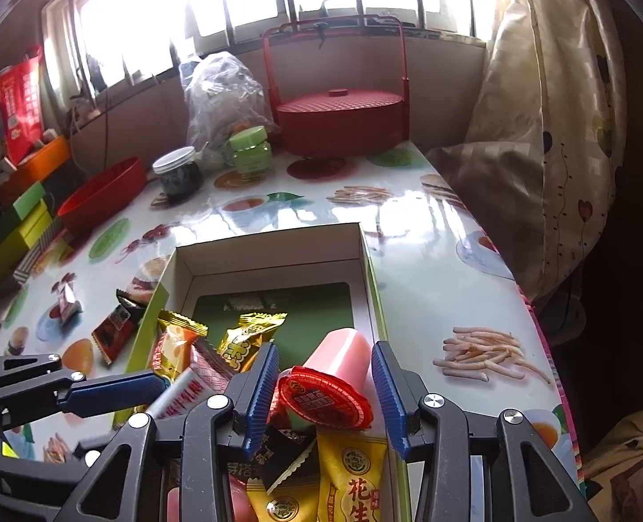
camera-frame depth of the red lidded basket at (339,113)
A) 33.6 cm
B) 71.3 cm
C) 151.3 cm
A
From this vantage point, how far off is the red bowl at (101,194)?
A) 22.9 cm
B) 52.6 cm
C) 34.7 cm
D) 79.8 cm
C
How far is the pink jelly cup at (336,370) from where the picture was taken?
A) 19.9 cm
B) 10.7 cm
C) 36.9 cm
B
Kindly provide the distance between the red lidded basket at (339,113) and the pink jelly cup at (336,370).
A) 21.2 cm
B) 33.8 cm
B
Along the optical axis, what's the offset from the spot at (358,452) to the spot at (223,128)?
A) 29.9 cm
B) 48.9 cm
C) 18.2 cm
A
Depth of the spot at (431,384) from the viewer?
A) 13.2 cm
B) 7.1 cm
A
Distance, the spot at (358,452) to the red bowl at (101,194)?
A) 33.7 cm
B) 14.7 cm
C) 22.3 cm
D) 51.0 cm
D
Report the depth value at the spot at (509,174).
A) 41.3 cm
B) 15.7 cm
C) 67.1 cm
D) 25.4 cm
A
